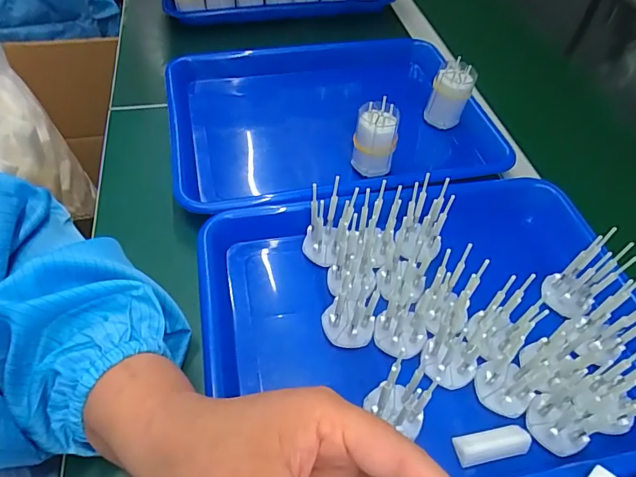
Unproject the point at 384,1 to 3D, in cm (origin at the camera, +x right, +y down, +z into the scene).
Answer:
(10.0, -35.6, 67.7)

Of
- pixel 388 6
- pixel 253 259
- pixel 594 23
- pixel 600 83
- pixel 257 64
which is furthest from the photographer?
pixel 600 83

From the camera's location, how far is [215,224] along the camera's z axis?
370 millimetres

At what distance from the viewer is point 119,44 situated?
0.669 metres

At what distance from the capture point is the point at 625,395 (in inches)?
11.72

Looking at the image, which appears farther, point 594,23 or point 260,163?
point 594,23

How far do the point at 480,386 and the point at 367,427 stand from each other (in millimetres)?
157

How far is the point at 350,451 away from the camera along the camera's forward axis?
18.7cm

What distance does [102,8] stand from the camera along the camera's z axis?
101.6 cm

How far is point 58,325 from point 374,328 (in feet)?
0.675

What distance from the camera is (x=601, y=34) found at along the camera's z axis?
1.579 m

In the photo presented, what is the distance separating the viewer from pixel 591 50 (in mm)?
1649

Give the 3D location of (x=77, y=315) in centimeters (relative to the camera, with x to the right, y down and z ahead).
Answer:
(-13.9, 4.5, 26.1)

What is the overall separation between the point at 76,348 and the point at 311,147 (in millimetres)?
393

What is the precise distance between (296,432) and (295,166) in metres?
0.424

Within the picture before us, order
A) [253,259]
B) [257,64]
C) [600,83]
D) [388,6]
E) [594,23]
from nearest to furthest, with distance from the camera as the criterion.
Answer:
[253,259] < [257,64] < [388,6] < [594,23] < [600,83]

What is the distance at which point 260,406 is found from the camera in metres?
0.198

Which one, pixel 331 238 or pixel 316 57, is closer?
pixel 331 238

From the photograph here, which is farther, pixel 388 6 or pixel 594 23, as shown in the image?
pixel 594 23

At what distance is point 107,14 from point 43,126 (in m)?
0.714

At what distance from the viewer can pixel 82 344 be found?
241mm

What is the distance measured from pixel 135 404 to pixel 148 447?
24 millimetres

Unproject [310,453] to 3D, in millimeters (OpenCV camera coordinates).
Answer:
(-3, 89, 186)
